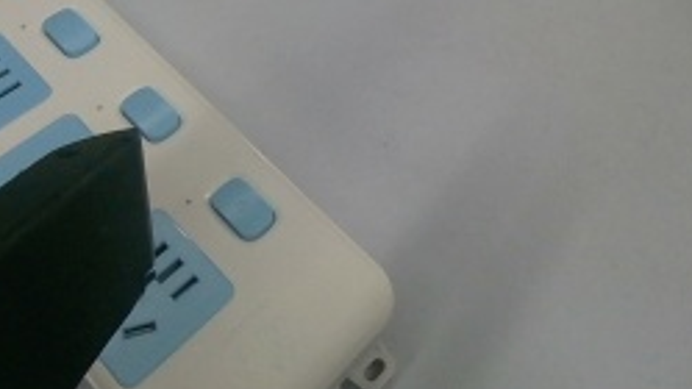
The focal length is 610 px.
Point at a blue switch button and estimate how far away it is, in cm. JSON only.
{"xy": [240, 207], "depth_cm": 17.4}
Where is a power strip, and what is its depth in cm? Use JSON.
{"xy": [29, 73], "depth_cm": 18.4}
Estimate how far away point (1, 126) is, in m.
0.17
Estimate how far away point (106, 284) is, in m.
0.08
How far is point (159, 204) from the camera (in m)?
0.17
